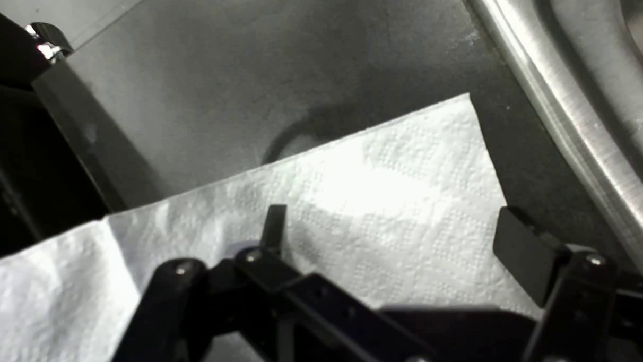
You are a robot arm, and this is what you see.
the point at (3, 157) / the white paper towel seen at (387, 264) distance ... 16.5 centimeters
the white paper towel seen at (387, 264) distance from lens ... 17.0 centimeters
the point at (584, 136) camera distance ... 15.6 centimeters
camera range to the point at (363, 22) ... 16.9 centimeters
